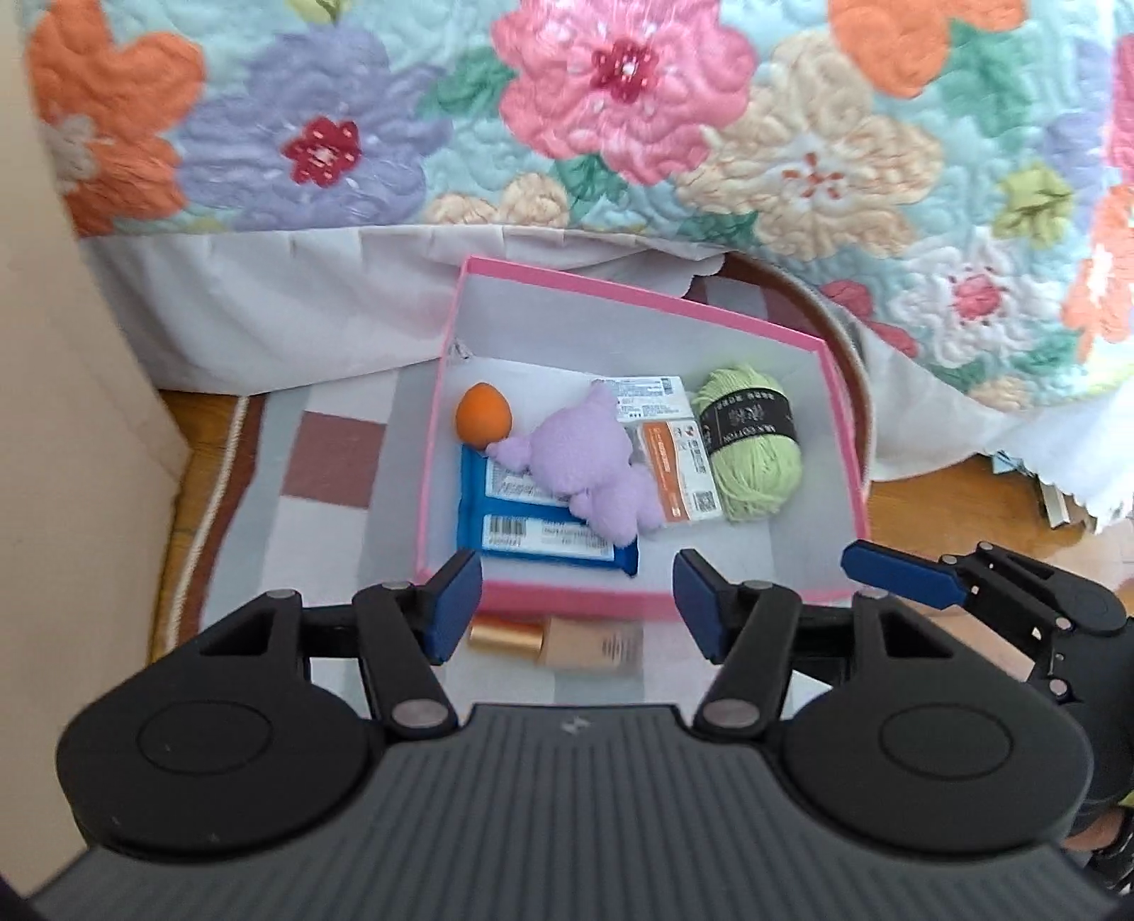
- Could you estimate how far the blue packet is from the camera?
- Approx. 13.4 inches.
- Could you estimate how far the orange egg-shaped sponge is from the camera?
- Approx. 13.9 inches.
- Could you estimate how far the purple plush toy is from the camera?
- Approx. 13.4 inches.
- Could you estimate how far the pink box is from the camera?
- Approx. 13.5 inches.
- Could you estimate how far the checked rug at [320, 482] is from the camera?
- Approx. 13.2 inches.
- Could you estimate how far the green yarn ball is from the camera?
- Approx. 14.4 inches.
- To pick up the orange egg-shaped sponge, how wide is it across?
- Approx. 1.6 inches.
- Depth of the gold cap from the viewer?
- Approx. 11.9 inches.
